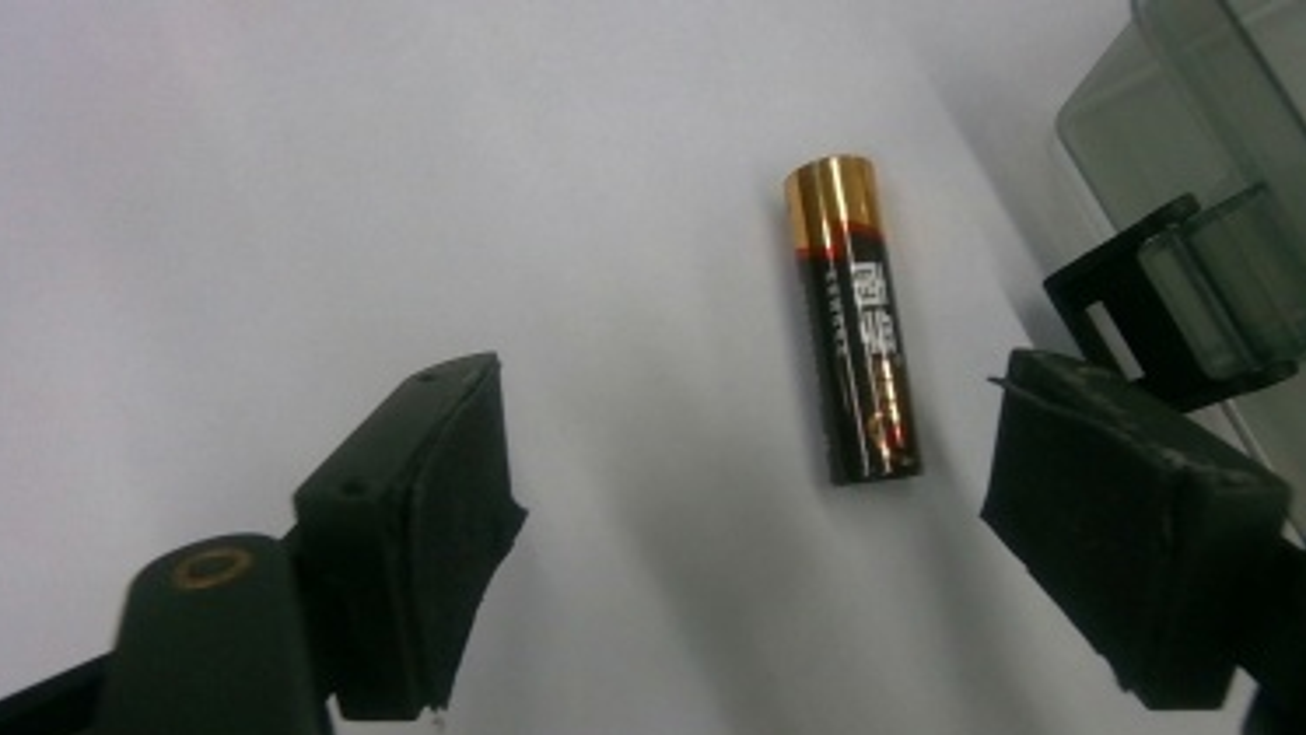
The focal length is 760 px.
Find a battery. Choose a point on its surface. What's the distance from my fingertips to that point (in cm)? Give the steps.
Where the fingertips would meet: at (755, 478), depth ~ 11.2 cm
Battery: at (856, 316), depth ~ 11.2 cm
Ahead = object depth - fingertip depth = 11.2 - 11.2 = 0.0 cm
Right of the fingertips ~ 1.5 cm
Down from the fingertips ~ -2.4 cm
Total distance = sqrt(ahead**2 + right**2 + down**2) = sqrt(0.0**2 + 1.5**2 + (-2.4)**2) = 2.8 cm
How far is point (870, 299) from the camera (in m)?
0.112
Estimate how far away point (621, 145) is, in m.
0.129
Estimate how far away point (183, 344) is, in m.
0.129
